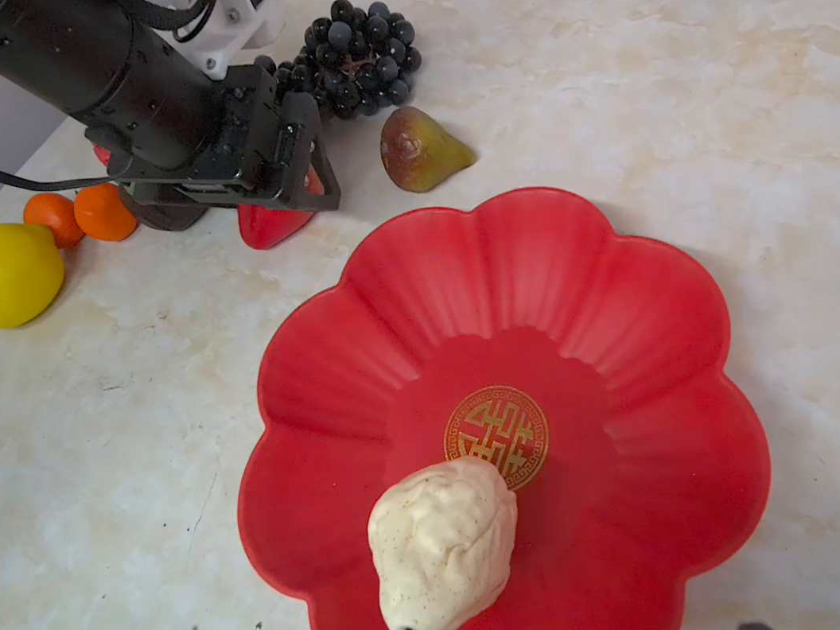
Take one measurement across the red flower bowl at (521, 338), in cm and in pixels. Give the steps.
Actual size ≈ 24.1 cm
Opposite edges: (284, 322), (683, 586)
Size in pixels = sqrt((683 - 284)^2 + (586 - 322)^2) = 478 px
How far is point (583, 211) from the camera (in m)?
0.30
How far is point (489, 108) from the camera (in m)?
0.43
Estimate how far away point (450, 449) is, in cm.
30.9
